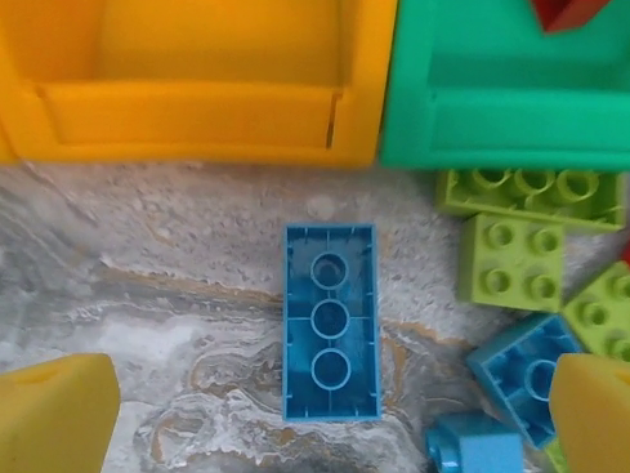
Is it the end orange container @ column 209, row 21 or the blue lego @ column 476, row 453 that's farther from the camera?
a: the end orange container
b: the blue lego
Answer:
a
How far does the lime green brick @ column 509, row 255 sit from the end orange container @ column 209, row 21?
a: 2 inches
b: 6 inches
c: 3 inches
d: 11 inches
Answer:
b
Estimate the distance from the camera to the lime green brick @ column 509, row 255.
a: 13 inches
b: 7 inches
Answer:
b
check: width of the lime green brick @ column 509, row 255 < 2 inches?
a: No
b: Yes
Answer:
b
Does the small blue plastic brick @ column 333, row 330 surpass 0.8 inches in width?
a: No
b: Yes
Answer:
b
